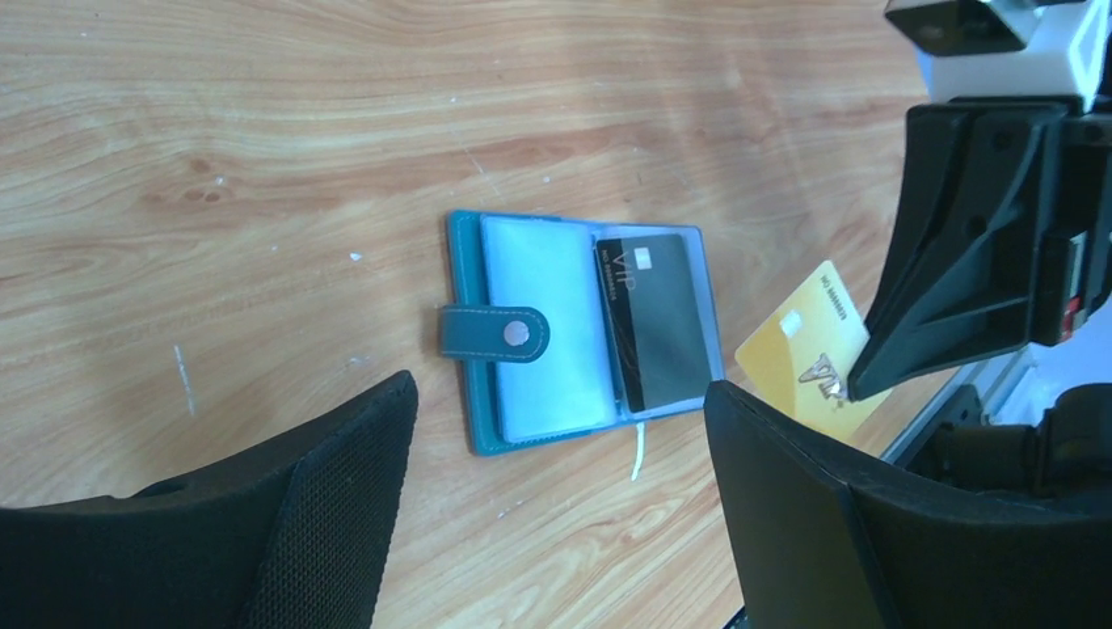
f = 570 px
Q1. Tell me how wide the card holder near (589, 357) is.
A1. 99 mm

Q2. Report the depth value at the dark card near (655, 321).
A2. 284 mm

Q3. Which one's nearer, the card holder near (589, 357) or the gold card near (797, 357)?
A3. the gold card

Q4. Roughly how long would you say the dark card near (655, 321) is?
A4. 84 mm

